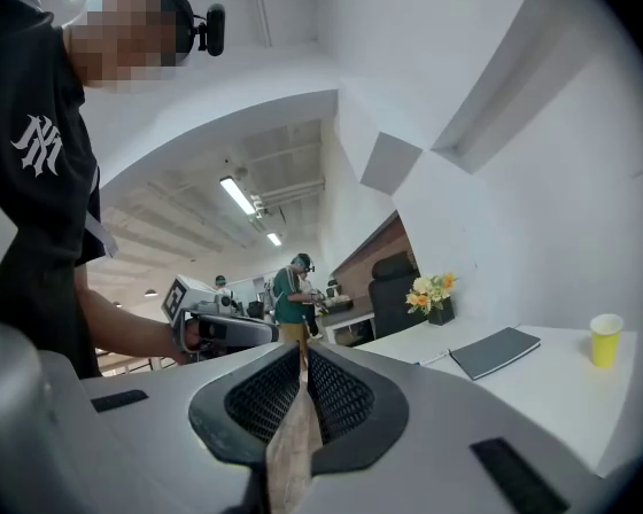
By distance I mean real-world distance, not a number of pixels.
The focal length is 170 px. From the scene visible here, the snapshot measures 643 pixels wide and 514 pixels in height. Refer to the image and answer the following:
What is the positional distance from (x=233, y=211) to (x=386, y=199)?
3.524 m

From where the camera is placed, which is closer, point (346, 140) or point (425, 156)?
point (425, 156)

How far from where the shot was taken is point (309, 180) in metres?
3.175

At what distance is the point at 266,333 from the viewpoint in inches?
7.30

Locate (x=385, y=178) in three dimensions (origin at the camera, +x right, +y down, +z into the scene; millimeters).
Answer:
(365, -441, 905)

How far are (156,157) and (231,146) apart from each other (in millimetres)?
1558

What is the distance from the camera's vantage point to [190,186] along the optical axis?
7.928 feet

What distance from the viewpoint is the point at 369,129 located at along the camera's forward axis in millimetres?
713

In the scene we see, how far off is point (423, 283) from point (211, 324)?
68.4 cm

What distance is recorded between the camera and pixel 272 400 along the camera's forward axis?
0.072 metres

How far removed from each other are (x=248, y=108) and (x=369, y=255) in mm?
2016

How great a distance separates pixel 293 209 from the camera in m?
3.942

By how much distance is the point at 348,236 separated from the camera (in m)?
2.464

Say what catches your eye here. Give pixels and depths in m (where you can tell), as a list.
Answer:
- notebook (495,351)
- person (294,294): 1.861 m

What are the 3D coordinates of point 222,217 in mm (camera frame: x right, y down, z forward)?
(-2370, -959, 3678)

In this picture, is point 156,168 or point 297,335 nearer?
point 156,168

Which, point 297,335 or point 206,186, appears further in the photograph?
point 206,186

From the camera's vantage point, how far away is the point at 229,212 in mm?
3614
